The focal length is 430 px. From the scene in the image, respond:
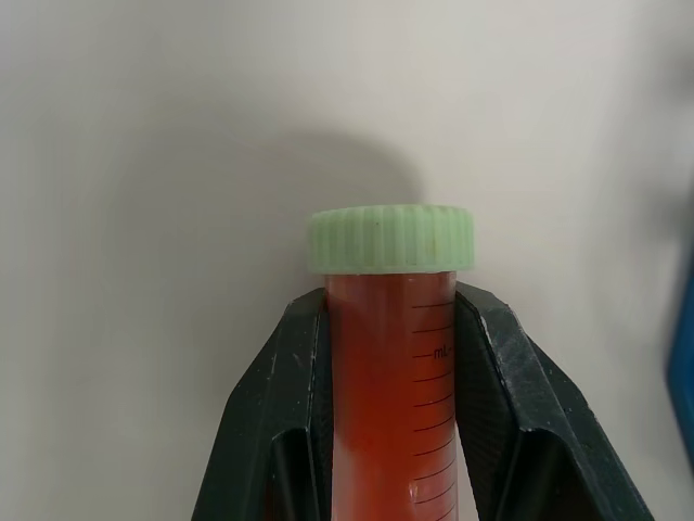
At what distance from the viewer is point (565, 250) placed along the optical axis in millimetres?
104

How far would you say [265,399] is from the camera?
0.064 m

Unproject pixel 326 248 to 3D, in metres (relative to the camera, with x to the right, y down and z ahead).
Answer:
(-0.004, -0.003, 0.082)

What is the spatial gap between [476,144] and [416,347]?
0.051m

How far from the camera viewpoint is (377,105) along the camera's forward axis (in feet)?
0.326

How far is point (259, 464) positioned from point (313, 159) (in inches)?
2.61

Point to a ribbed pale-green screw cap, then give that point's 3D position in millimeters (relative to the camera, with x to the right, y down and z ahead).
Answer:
(392, 240), at (8, -4, 77)

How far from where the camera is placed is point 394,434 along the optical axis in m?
0.082

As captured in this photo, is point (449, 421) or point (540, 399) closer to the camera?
point (540, 399)

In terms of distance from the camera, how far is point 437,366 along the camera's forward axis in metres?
0.083

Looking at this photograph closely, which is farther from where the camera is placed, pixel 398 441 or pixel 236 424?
pixel 398 441

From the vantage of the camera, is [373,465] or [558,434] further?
[373,465]

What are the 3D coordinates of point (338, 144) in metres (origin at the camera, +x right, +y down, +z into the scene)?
(-0.002, -0.027, 0.099)

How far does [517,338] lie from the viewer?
7.0 centimetres

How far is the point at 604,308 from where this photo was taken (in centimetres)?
10.5

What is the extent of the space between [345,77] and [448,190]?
0.036 m

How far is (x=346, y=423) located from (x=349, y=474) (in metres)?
0.010

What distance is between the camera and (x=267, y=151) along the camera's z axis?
9.8cm
